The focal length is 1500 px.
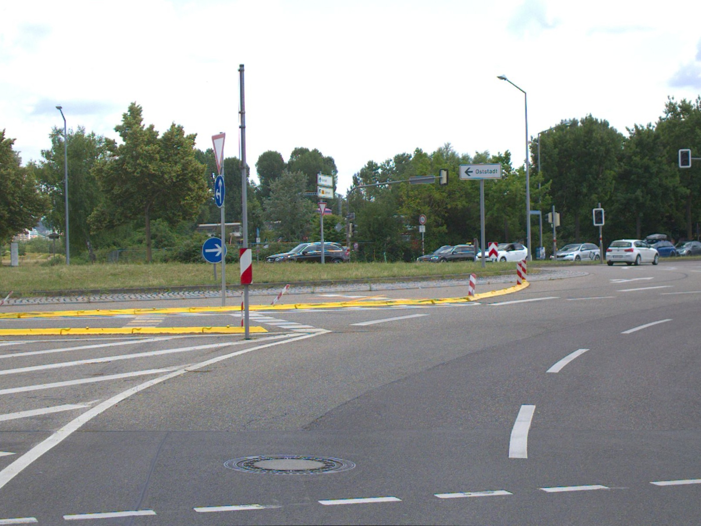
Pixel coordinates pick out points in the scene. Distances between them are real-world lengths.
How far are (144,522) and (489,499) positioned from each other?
202cm

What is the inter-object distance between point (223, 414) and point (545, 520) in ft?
15.9

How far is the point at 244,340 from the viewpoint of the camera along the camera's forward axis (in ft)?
66.7

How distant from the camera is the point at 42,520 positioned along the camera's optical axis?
791cm

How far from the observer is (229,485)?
896 centimetres

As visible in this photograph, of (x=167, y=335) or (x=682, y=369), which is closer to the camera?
(x=682, y=369)

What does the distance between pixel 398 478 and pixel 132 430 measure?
280 centimetres

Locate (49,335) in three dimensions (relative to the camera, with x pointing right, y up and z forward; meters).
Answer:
(-4.21, -1.01, 21.01)

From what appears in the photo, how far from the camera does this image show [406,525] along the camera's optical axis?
790 cm

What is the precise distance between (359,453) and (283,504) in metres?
2.02

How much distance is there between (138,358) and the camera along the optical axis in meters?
17.5

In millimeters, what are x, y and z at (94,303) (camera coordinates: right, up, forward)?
(-4990, -790, 29193)

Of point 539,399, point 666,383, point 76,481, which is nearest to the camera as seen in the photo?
point 76,481

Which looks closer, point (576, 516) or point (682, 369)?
point (576, 516)

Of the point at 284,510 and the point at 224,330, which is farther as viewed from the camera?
the point at 224,330

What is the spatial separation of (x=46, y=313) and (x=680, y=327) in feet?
34.6

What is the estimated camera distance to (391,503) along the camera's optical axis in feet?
27.9

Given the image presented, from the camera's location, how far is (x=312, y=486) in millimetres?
9105

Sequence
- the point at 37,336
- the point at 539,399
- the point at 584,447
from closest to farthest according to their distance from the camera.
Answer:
the point at 584,447, the point at 539,399, the point at 37,336

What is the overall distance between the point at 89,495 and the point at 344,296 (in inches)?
895

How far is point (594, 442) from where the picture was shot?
35.6 ft

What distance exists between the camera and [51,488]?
345 inches

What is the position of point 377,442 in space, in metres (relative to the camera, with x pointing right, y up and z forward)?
(0.19, -1.29, 10.87)
